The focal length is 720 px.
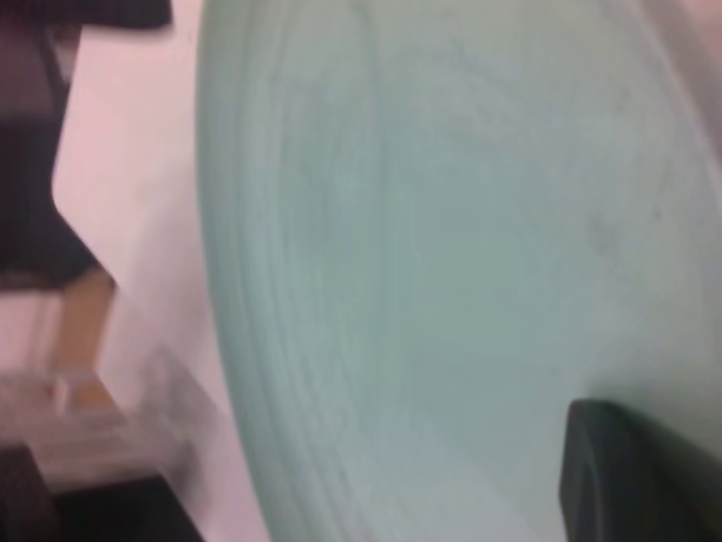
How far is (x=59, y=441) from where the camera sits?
53.19 inches

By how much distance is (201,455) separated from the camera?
1.218m

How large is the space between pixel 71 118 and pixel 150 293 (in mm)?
244

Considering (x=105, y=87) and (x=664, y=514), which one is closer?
(x=664, y=514)

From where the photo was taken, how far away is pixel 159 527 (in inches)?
48.30

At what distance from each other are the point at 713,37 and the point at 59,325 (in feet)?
6.045

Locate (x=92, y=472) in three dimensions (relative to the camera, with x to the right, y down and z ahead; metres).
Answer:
(-0.477, 0.360, 1.285)

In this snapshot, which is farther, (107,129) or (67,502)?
(67,502)

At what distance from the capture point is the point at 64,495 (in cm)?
123.4

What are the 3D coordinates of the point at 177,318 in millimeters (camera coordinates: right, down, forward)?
(-143, 37, 559)

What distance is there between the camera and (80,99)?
70.7 centimetres

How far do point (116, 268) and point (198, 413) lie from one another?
25.27 inches

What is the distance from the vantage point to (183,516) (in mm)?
1248

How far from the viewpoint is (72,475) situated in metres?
1.275

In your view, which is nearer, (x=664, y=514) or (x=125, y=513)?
(x=664, y=514)

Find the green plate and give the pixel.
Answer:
[438, 246]

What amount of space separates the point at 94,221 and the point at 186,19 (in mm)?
226

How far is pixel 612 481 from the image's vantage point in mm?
98
